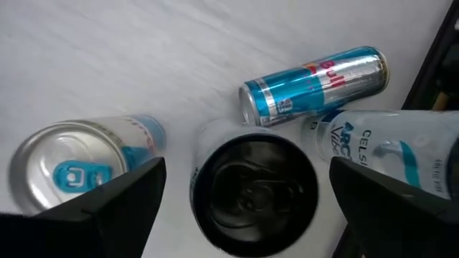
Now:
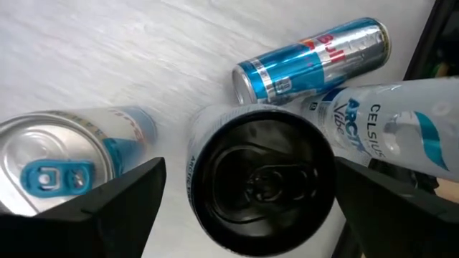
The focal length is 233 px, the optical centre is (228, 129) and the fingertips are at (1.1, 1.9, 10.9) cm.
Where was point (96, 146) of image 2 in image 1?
[115, 152]
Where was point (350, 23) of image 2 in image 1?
[351, 51]
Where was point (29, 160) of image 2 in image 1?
[60, 160]
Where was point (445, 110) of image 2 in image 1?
[424, 142]
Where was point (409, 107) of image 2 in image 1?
[396, 135]
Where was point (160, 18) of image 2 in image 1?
[179, 33]
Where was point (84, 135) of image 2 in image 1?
[106, 142]
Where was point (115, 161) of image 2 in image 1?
[130, 166]
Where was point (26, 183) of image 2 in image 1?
[56, 179]
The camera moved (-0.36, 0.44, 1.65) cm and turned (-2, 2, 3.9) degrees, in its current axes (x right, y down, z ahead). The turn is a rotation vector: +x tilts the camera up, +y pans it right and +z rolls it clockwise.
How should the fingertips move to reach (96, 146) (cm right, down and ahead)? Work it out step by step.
Same point in image 1: (115, 152)
Lens distortion: small
Corrected for the turn = (115, 152) rotated by (2, -2, -3.9) degrees = (107, 152)
Shift in x = 107 - 96 = 11 px
Pixels from centre = 107 - 228 = -121 px
Depth = (focal length * move right - pixels from centre * move ahead) / shift = (233 * (-0.36) - (-121) * 1.65) / 11 = (-83.88 - (-199.65)) / 11 = 115.77 / 11 = 10.5 cm
Right of the camera = (x - centre x) * depth / focal length = (96 - 228) * 10.5 / 233 = -5.9 cm
Down from the camera = (y - centre y) * depth / focal length = (146 - 129) * 10.5 / 233 = 0.8 cm
From the fingertips = (right, down, depth) - fingertips = (-5.9, 0.8, 10.5) - (1.1, 1.9, 10.9) = (-7.0, -1.1, -0.4) cm
Would closing now pinch that exact spot? no
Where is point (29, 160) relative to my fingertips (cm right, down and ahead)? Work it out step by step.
Same point in image 1: (60, 160)
Lens distortion: small
Corrected for the turn = (60, 160) rotated by (2, -2, -3.9) degrees = (51, 164)
Shift in x = 51 - 29 = 22 px
Pixels from centre = 51 - 228 = -177 px
Depth = (focal length * move right - pixels from centre * move ahead) / shift = (233 * (-0.36) - (-177) * 1.65) / 22 = (-83.88 - (-292.05)) / 22 = 208.17 / 22 = 9.5 cm
Right of the camera = (x - centre x) * depth / focal length = (29 - 228) * 9.5 / 233 = -8.1 cm
Down from the camera = (y - centre y) * depth / focal length = (160 - 129) * 9.5 / 233 = 1.3 cm
From the fingertips = (right, down, depth) - fingertips = (-8.1, 1.3, 9.5) - (1.1, 1.9, 10.9) = (-9.2, -0.6, -1.4) cm
Would closing now pinch that exact spot? no
